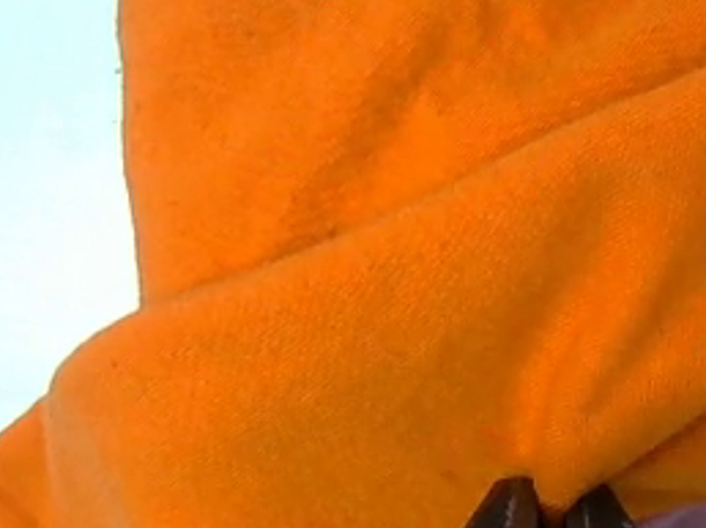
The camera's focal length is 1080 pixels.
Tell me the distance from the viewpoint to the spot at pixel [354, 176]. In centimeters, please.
approx. 14.3 centimeters
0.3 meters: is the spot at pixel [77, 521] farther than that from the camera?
no
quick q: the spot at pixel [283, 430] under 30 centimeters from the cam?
yes
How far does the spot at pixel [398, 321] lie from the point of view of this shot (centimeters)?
approx. 12.9 centimeters
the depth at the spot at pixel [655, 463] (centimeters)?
approx. 13.1 centimeters
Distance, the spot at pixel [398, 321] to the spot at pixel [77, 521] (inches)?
approx. 5.0 inches
